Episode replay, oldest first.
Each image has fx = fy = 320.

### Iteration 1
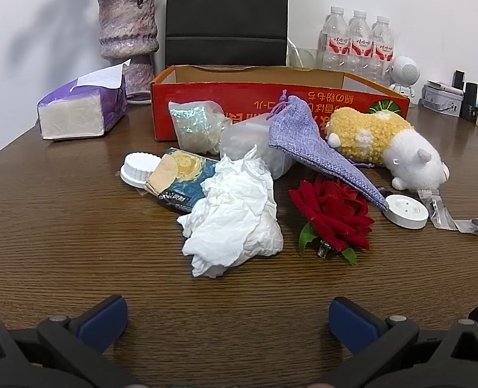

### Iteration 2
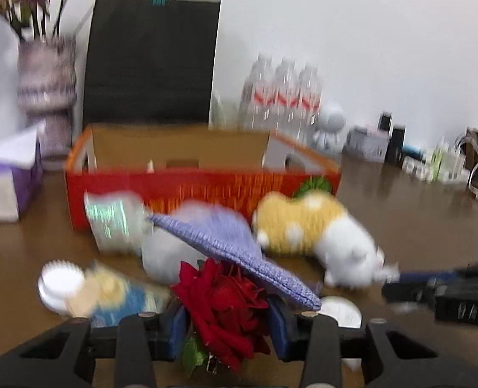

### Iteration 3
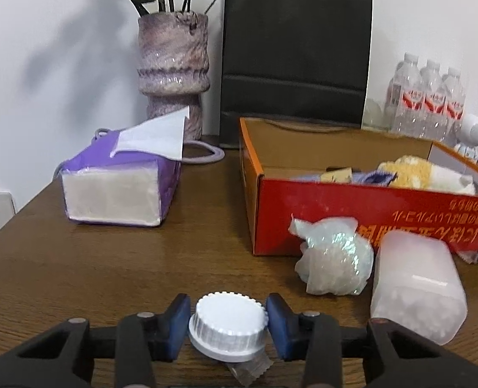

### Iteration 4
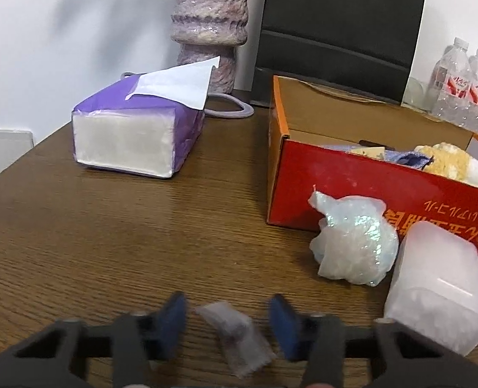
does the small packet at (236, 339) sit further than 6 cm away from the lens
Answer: Yes
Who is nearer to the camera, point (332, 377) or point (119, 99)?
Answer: Looks like point (332, 377).
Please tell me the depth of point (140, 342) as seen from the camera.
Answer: Depth: 7.7 cm.
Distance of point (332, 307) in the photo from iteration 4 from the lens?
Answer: Close to 17.6 cm.
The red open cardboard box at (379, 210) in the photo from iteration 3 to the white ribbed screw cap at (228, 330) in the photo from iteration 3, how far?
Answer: Looks like 17.6 cm.
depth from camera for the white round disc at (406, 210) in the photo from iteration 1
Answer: I'd say 23.0 cm.
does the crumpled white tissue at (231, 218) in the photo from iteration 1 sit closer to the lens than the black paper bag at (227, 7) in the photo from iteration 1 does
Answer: Yes
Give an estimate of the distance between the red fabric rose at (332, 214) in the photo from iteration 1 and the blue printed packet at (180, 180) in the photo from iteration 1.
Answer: About 11.7 cm apart.
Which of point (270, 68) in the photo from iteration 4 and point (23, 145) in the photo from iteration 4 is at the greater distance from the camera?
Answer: Point (23, 145) in the photo from iteration 4 lies farther out.
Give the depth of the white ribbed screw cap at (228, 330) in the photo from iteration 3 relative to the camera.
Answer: It's 11.8 cm away.
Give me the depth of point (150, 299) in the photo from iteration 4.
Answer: 16.7 cm from the camera.
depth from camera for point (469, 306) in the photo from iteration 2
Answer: Estimated at 13.7 cm.
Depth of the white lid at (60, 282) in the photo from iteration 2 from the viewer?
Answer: Estimated at 20.2 cm.
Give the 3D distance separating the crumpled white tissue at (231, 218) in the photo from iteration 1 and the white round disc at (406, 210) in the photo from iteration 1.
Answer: They're about 14.8 cm apart.
